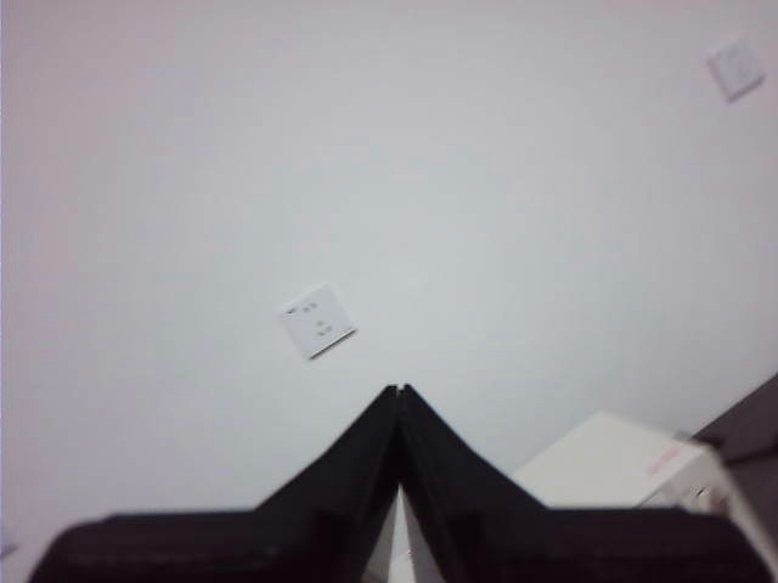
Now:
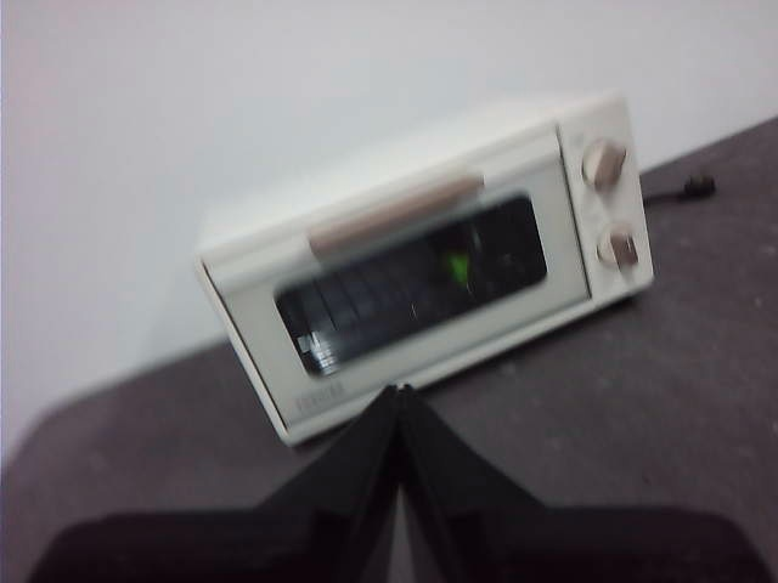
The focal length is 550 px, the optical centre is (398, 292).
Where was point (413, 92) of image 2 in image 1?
[510, 398]
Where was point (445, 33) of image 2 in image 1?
[524, 348]
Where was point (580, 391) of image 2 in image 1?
out of view
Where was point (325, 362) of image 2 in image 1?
out of view
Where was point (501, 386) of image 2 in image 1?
out of view
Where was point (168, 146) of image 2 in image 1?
hidden
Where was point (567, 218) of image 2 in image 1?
hidden
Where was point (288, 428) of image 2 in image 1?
out of view
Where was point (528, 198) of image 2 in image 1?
hidden
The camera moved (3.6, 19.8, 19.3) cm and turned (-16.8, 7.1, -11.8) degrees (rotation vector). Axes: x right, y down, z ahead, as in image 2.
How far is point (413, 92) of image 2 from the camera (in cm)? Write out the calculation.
Same point in image 1: (510, 398)
Lens distortion: small
Without the rotation = (510, 398) rotated by (16.8, -7.1, 11.8) degrees = (432, 249)
Shift in y = 249 - 92 = 157 px
Pixels from centre = 249 - 292 = -43 px
Depth = (focal length * move down - pixels from centre * move ahead) / shift = (550 * 19.8 - (-43) * 19.3) / 157 = (10890 - (-829.9)) / 157 = 11719.9 / 157 = 74.6 cm
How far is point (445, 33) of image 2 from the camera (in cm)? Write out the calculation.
Same point in image 1: (524, 348)
Lens distortion: small
Without the rotation = (524, 348) rotated by (16.8, -7.1, 11.8) degrees = (457, 204)
Shift in y = 204 - 33 = 171 px
Pixels from centre = 204 - 292 = -88 px
Depth = (focal length * move down - pixels from centre * move ahead) / shift = (550 * 19.8 - (-88) * 19.3) / 171 = (10890 - (-1698.4)) / 171 = 12588.4 / 171 = 73.6 cm
